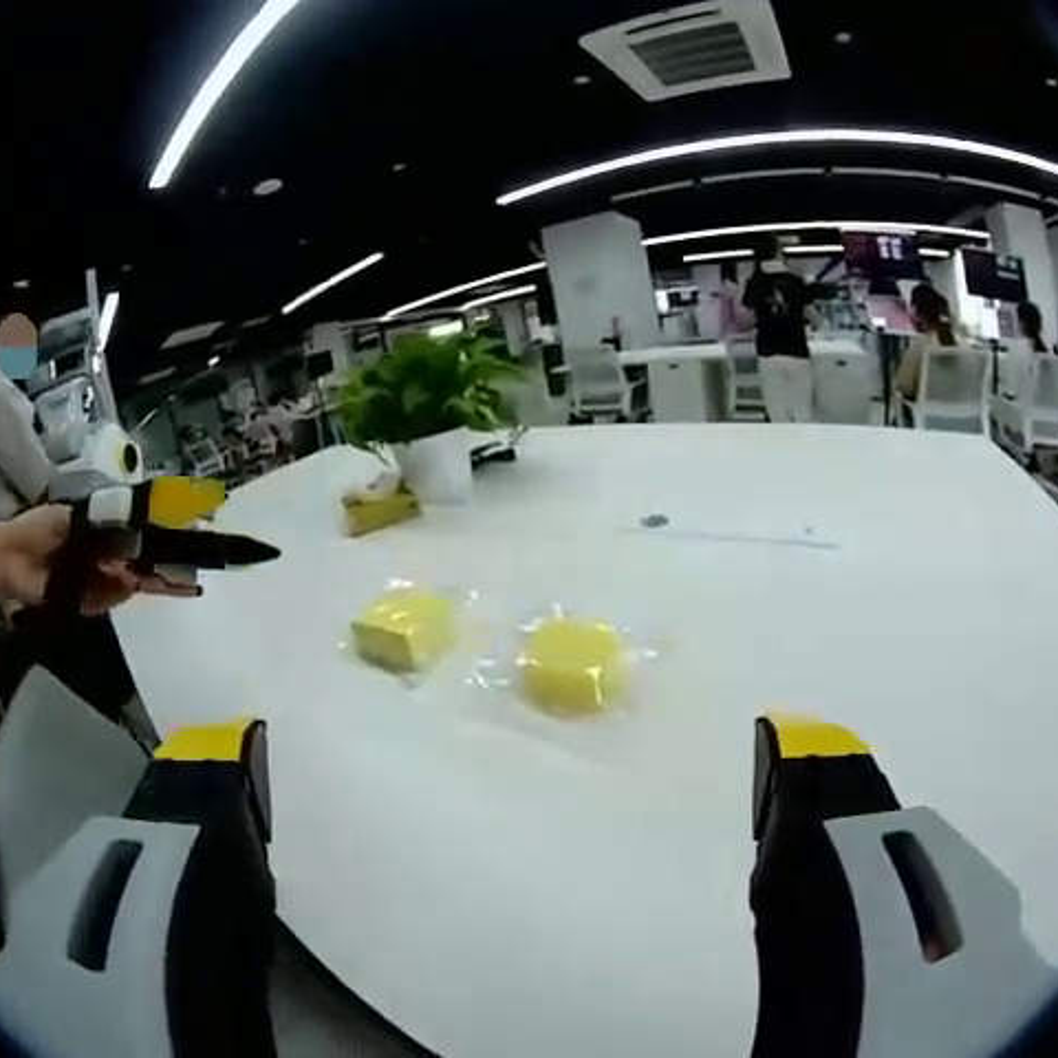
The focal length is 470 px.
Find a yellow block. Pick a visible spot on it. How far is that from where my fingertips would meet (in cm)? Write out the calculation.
Where the fingertips would meet: at (548, 711), depth ≈ 12.8 cm
Yellow block: at (574, 660), depth ≈ 33.6 cm
Forward = object depth - fingertip depth = 33.6 - 12.8 = 20.8 cm
Right of the fingertips ≈ 3.7 cm
Down from the fingertips ≈ 4.9 cm
Straight-line distance = √(forward² + right² + down²) = √(20.8² + 3.7² + 4.9²) = 21.7 cm
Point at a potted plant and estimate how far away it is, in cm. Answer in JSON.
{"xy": [415, 402], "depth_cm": 73.5}
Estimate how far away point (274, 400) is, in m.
5.375
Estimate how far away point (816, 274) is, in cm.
429.0
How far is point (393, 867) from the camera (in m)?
0.225
